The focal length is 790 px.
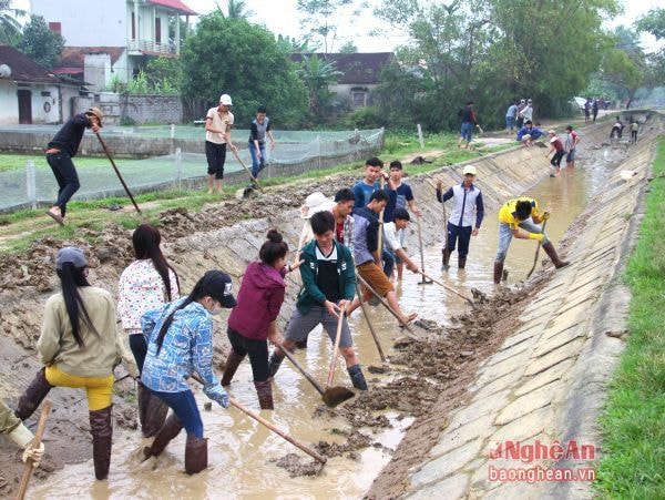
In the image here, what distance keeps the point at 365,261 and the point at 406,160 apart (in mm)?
14754

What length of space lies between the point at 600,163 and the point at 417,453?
3184 cm

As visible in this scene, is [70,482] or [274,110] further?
[274,110]

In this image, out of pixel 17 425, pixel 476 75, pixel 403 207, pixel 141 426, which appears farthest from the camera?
pixel 476 75

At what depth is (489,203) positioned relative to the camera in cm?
2177

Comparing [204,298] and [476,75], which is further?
[476,75]

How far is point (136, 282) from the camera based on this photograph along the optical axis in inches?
241

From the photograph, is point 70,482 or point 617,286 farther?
point 617,286

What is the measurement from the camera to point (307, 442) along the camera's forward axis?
6691 millimetres

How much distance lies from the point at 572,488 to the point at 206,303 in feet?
8.68

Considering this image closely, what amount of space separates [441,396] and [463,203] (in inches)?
213

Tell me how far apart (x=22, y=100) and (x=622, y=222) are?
28.8m

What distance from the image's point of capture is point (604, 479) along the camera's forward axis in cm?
388

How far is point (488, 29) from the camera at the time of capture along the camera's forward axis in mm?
44562

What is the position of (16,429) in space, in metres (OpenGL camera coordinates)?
(-2.07, -1.18, -5.16)

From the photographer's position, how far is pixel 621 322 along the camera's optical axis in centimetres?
642

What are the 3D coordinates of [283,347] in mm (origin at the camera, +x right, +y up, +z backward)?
(-457, -905, -7301)

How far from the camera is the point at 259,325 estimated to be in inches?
265

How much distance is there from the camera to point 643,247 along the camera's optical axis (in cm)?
918

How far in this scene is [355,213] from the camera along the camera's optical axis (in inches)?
356

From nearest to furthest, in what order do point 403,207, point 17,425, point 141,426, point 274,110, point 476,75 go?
point 17,425 → point 141,426 → point 403,207 → point 274,110 → point 476,75

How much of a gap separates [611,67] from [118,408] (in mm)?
57427

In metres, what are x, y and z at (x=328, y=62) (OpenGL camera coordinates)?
(-0.25, 11.83, -49.72)
